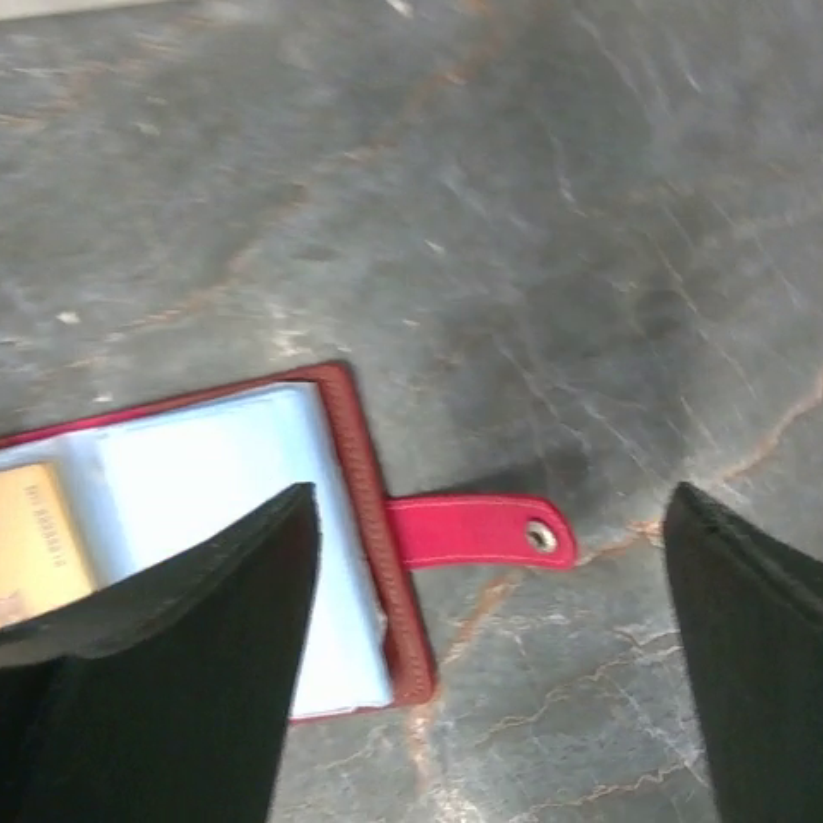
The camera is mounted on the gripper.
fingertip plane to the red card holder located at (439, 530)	1.0 in
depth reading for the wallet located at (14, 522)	8.3 in
